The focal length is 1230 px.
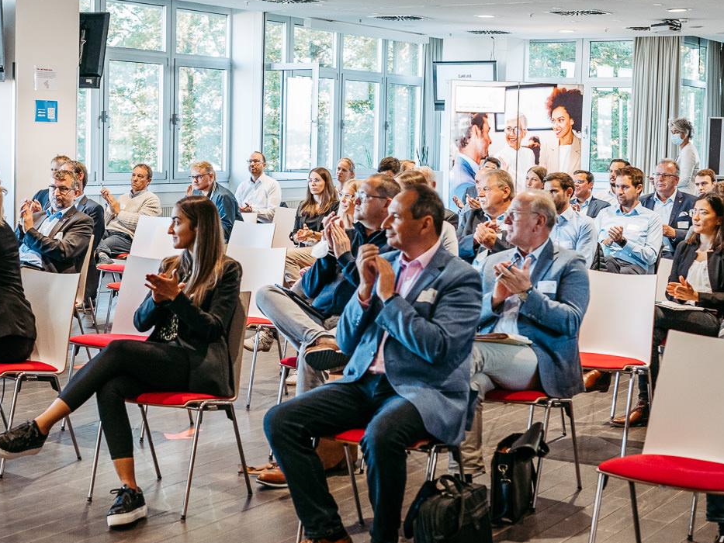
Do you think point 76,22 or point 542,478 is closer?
point 542,478

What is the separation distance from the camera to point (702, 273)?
7028mm

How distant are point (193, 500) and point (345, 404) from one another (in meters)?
1.15

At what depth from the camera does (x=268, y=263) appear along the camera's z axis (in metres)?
7.20

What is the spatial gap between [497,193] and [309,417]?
318 cm

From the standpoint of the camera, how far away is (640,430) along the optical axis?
6.91 metres

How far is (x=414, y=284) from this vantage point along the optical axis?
174 inches

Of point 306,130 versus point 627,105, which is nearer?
point 306,130

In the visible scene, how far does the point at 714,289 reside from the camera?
6.98 m

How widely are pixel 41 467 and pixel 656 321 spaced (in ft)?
11.6

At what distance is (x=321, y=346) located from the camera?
561cm

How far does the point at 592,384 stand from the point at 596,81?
1472 cm

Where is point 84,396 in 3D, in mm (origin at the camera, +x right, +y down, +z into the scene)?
(-1141, 513, 4961)

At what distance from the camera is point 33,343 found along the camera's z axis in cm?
559

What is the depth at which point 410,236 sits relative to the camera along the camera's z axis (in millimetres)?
4387

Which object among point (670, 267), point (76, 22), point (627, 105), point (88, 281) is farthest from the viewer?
point (627, 105)

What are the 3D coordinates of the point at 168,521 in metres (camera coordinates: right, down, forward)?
(-0.78, 1.01, 4.89)

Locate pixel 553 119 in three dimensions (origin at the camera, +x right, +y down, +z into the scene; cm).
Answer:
(241, -193, 1585)

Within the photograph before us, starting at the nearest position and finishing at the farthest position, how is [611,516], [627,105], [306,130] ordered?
1. [611,516]
2. [306,130]
3. [627,105]

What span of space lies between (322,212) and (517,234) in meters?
5.32

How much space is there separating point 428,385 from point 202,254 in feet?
4.02

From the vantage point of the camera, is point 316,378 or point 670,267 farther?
point 670,267

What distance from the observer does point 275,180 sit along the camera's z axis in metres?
14.4
